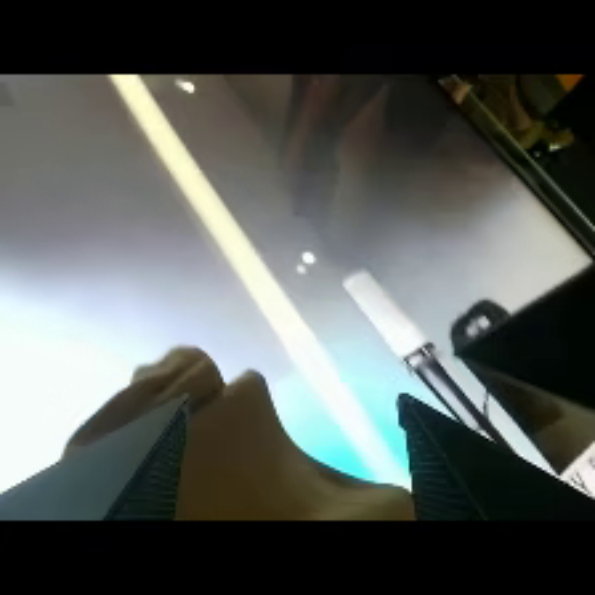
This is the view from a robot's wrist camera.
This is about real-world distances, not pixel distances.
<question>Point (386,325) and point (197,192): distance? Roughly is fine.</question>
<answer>My estimate is 181 mm.</answer>
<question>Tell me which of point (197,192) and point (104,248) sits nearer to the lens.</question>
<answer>Point (104,248) sits closer.</answer>
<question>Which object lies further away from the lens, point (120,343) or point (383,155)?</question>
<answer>My answer is point (383,155).</answer>
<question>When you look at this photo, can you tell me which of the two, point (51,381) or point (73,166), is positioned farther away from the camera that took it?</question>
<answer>Point (73,166), by depth.</answer>
